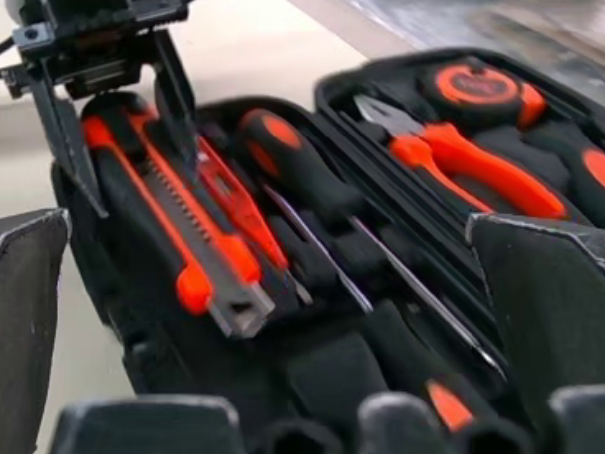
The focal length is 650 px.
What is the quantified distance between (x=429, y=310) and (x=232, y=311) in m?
0.084

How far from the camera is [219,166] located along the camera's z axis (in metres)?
0.282

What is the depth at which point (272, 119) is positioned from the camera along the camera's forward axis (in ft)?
1.107

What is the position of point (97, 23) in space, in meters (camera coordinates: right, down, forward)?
(-0.080, -0.080, 0.248)

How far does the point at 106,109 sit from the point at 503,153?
198 millimetres

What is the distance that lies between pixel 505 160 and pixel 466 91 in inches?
2.60

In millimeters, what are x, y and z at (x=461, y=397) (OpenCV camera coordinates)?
(52, 57, 227)

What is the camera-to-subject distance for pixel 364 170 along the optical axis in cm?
31.3

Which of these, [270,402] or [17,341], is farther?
[270,402]

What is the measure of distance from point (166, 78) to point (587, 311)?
225 mm

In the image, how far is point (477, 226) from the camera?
0.105 m

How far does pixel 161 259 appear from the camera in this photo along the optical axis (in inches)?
9.14

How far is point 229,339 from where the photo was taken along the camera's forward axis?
0.785 feet

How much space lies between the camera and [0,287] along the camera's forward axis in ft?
0.228

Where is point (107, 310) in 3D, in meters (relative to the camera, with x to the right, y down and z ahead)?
(-0.072, 0.030, 0.237)

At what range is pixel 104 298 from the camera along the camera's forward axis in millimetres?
239

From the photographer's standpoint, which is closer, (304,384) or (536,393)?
(536,393)

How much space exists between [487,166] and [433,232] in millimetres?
63

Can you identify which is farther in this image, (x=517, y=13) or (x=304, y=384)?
(x=517, y=13)

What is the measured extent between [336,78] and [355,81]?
1.3cm

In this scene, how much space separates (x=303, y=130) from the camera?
1.127ft

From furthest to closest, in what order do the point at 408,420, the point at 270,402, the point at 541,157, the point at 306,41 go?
the point at 306,41 > the point at 541,157 > the point at 270,402 > the point at 408,420

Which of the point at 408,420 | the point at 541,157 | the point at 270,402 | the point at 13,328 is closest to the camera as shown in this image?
the point at 408,420
